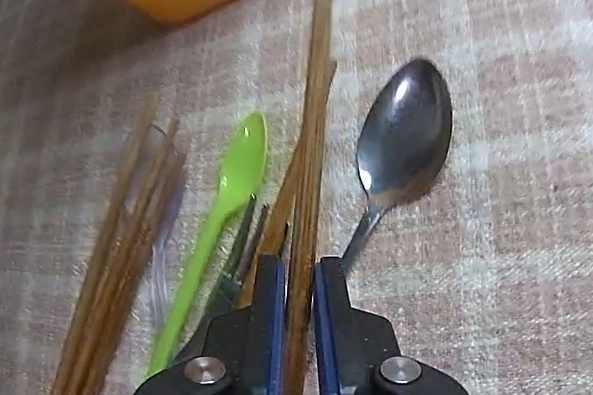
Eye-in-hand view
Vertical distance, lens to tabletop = 16.9 cm
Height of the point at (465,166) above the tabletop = 0.0 cm
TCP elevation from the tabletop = 5.2 cm
